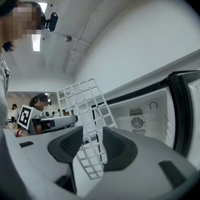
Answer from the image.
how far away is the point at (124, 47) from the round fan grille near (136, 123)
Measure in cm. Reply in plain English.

116.9 cm or so.

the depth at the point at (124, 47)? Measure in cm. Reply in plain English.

That's 81.1 cm.

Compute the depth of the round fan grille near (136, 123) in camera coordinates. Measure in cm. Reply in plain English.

The depth is 37.3 cm.

